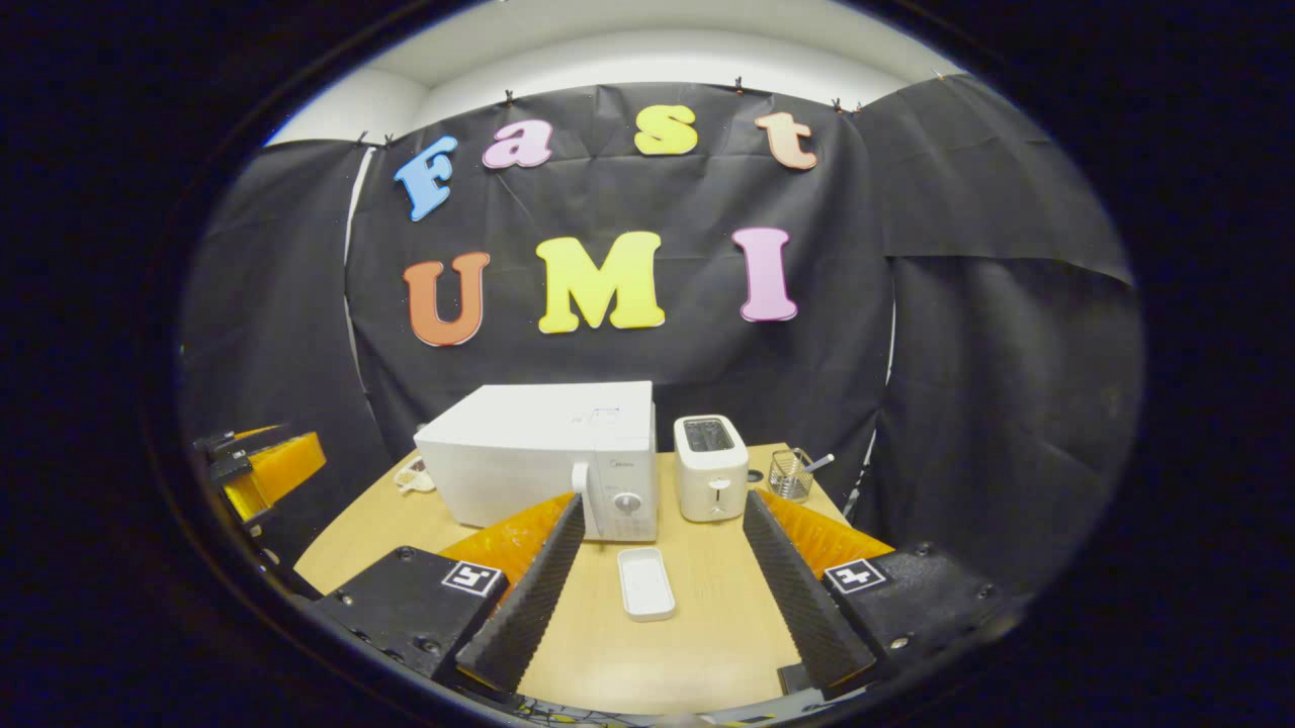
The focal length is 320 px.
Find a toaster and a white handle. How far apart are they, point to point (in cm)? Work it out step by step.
Toaster: pixel (712, 458), depth ≈ 54.2 cm
White handle: pixel (582, 466), depth ≈ 44.2 cm
Offset in the image plane ≈ 21.0 cm
Depth offset = 54.2 - 44.2 = 10.0 cm
Distance = sqrt(offset in the image plane^2 + depth offset^2) = sqrt(21.0^2 + 10.0^2) = 23.3 cm
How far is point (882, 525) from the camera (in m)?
0.829
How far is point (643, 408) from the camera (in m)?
0.581
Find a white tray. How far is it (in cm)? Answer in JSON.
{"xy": [644, 582], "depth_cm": 41.0}
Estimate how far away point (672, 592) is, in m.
0.400
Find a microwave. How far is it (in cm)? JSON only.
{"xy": [532, 441], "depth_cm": 46.1}
